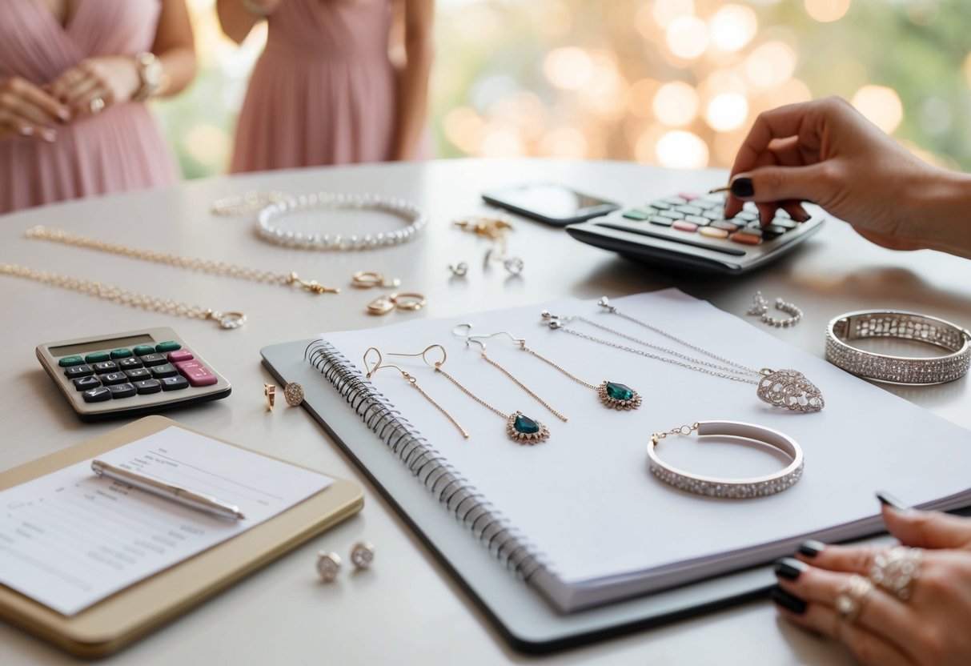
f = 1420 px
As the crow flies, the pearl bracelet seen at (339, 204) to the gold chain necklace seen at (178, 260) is one hundred sixty-eight millimetres.
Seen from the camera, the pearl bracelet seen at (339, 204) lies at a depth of one thousand forty-nine millimetres.
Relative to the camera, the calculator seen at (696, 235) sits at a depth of eight hundred seventy-three millimetres.
